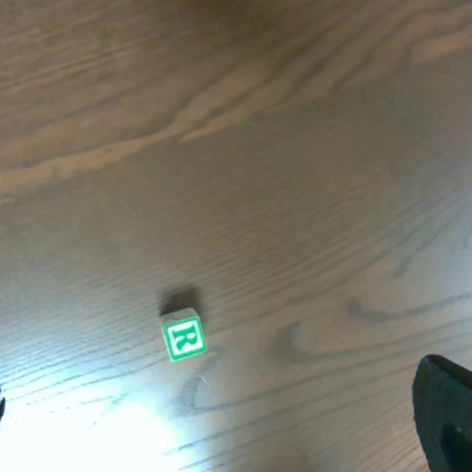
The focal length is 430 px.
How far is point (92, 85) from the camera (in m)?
0.339
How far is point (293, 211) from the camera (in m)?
0.373
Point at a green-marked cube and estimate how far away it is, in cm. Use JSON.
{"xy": [184, 336], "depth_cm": 33.1}
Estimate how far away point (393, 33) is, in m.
0.381
